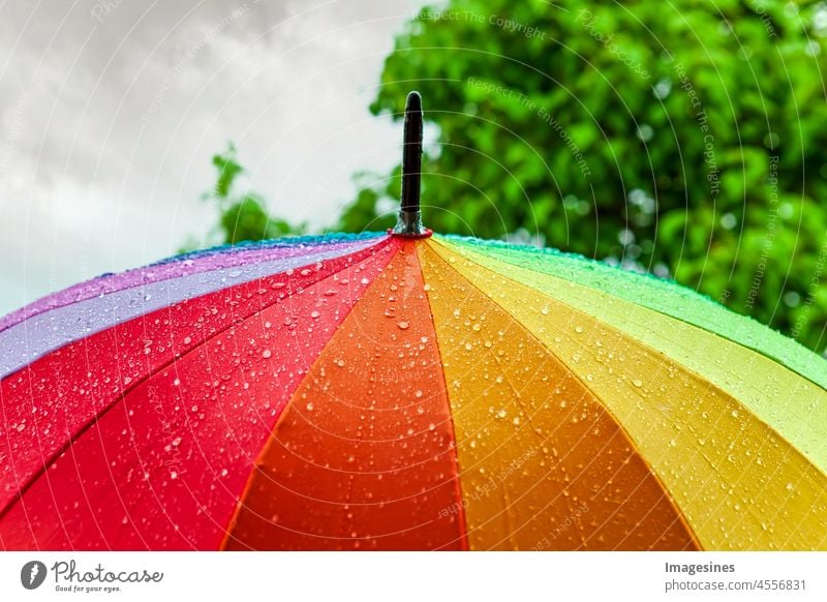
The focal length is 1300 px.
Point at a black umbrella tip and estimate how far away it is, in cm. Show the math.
Pixel: (411, 172)
Edges: (409, 237), (414, 90)
Apparent size = √((414 − 409)² + (237 − 90)²) = 147 px
Actual size ≈ 7.5 cm
Distance from the camera = focal length × actual size ÷ apparent size = 1300 × 7.5 ÷ 147 = 66.3 cm
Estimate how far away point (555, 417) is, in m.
0.596
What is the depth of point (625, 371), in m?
0.633
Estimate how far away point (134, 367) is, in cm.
61.9
